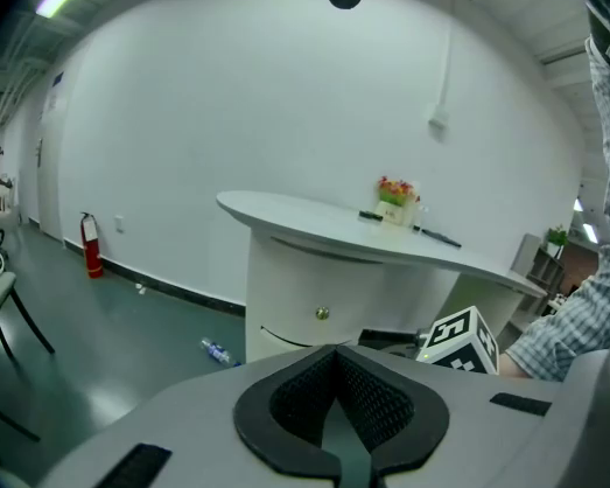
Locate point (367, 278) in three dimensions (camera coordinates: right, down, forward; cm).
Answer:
(12.4, 6.7, 32.7)

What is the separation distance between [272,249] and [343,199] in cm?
53.9

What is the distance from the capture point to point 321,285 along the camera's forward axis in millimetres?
315

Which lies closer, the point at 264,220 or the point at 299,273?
the point at 264,220

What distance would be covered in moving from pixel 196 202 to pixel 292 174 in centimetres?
50.3

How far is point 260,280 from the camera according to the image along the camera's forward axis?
14.72 inches

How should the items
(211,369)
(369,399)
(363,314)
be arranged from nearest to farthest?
(369,399) < (363,314) < (211,369)

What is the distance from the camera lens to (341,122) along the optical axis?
2.245ft

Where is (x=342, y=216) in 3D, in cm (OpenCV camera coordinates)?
(10.1, -7.6, 47.3)

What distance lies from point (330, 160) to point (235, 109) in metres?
0.508

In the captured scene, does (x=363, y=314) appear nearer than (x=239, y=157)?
Yes

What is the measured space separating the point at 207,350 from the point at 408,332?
1199 mm

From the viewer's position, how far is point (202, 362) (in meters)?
0.678

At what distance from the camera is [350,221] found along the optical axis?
0.426 metres

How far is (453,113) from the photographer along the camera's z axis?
1.945 feet

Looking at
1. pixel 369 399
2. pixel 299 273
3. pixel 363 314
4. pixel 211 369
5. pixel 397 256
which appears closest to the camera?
pixel 369 399

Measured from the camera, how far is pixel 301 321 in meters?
0.344

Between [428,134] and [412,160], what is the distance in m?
0.163

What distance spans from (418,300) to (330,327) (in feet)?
2.748

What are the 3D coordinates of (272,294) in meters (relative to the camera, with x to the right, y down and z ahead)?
(-0.069, 0.105, 0.358)

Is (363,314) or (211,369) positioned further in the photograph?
(211,369)

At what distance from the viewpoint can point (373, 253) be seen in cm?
21.9

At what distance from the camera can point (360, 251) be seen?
217 mm
